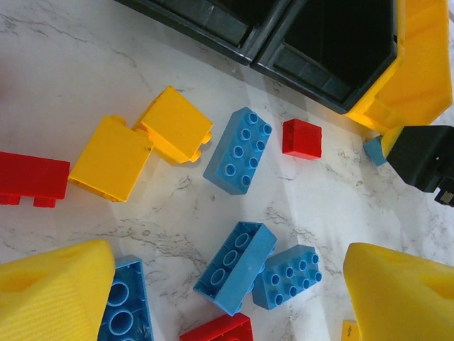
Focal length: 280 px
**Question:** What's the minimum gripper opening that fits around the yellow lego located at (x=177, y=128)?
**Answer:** About 4.4 centimeters

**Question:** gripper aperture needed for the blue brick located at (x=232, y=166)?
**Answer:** About 3.5 centimeters

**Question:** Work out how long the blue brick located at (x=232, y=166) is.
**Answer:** About 6.5 centimeters

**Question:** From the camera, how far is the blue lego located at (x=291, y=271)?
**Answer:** About 22.6 centimeters

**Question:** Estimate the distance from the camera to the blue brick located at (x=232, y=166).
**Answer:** About 20.3 centimeters

